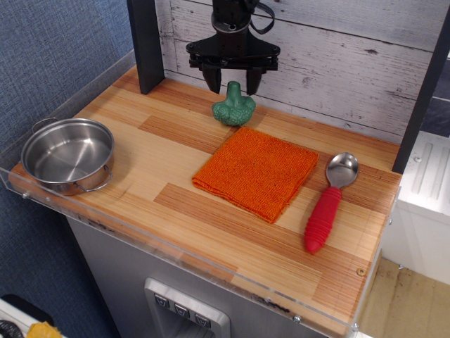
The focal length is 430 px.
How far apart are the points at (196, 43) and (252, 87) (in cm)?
8.3
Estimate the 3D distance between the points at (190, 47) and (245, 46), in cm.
6.2
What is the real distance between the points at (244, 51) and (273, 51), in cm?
3.2
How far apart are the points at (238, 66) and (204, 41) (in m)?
0.047
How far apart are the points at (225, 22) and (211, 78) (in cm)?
8.5
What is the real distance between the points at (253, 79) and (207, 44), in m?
0.067
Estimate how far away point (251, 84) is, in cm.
50.2
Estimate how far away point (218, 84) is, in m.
0.523
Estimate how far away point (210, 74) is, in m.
0.492
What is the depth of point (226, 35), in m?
0.427
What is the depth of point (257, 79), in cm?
49.2
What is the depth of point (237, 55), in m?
0.464
